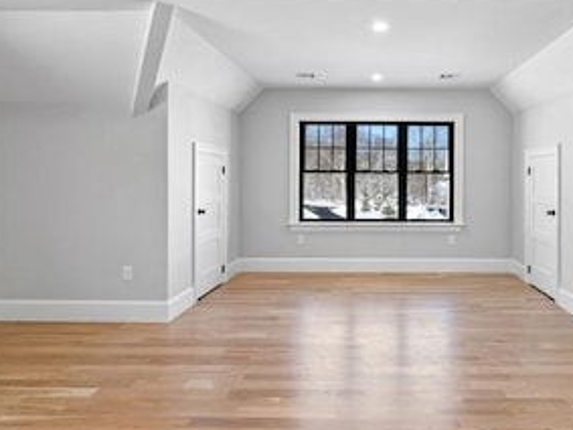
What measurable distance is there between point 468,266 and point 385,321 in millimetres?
2849

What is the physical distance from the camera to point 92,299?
570cm

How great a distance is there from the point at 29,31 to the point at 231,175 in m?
3.27

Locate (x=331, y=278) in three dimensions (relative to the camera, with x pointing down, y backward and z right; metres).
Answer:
(0.78, -7.45, 0.59)

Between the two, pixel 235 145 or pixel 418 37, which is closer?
pixel 418 37

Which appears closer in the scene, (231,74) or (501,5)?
(501,5)

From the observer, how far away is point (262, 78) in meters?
7.07

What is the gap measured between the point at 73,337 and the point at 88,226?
1.03m

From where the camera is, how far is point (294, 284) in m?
7.09

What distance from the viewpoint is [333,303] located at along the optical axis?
19.9 feet

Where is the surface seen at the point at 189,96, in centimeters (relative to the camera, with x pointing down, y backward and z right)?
(-119, -603, -93)

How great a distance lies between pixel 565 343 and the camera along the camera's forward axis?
4396mm

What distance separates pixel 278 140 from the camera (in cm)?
793

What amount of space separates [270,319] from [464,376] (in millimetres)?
2131

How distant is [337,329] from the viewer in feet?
16.5

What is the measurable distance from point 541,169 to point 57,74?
4.84 metres

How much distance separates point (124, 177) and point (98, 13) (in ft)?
5.28

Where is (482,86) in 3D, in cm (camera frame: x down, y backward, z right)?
(-165, -718, 251)

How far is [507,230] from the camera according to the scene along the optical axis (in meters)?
7.55

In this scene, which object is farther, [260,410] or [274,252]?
[274,252]

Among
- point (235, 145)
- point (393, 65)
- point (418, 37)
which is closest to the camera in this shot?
point (418, 37)

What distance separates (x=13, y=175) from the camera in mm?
5734

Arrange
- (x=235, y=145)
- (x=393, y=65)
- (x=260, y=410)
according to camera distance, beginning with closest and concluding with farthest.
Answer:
(x=260, y=410)
(x=393, y=65)
(x=235, y=145)
